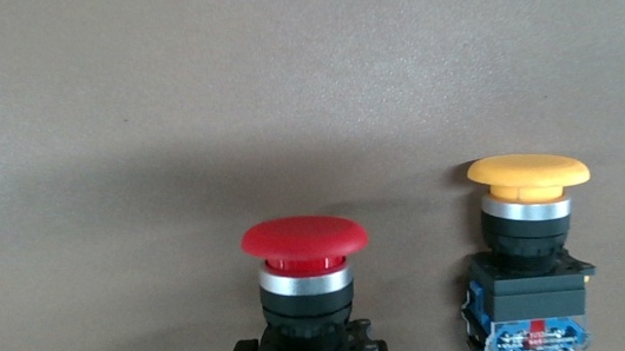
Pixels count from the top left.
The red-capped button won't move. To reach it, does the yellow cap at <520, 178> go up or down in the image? down
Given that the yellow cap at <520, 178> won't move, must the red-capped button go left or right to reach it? right
